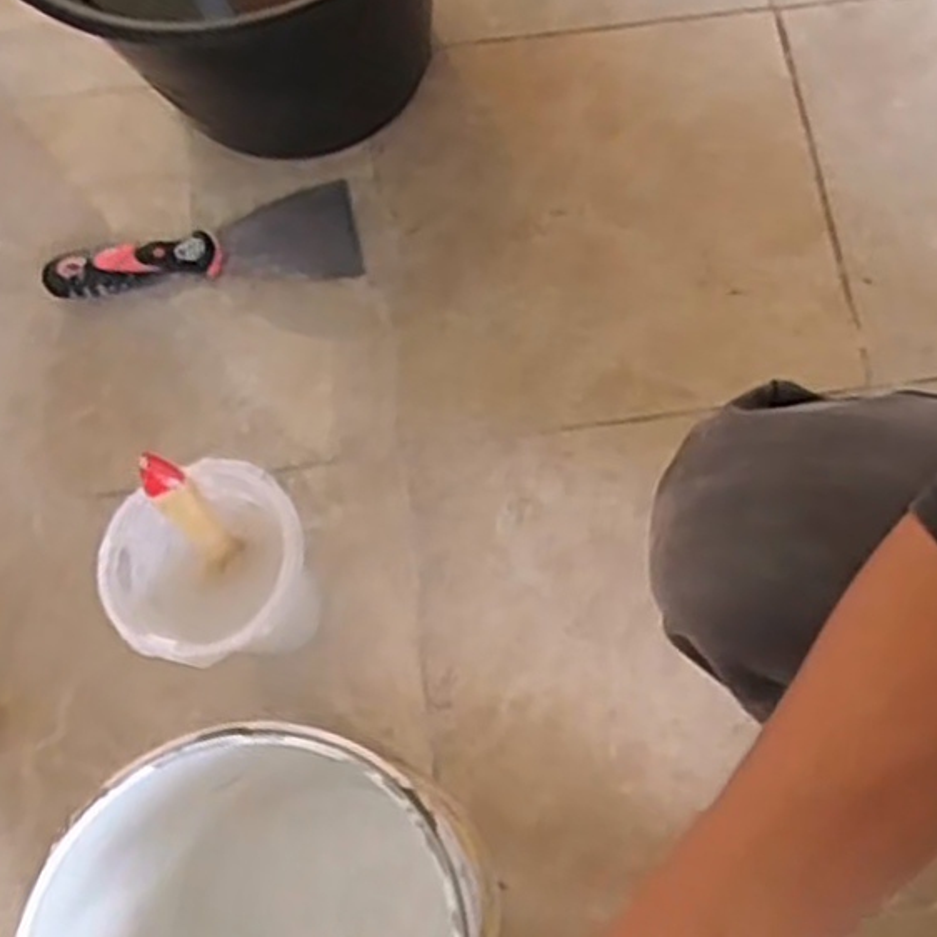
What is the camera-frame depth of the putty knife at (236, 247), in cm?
73.8
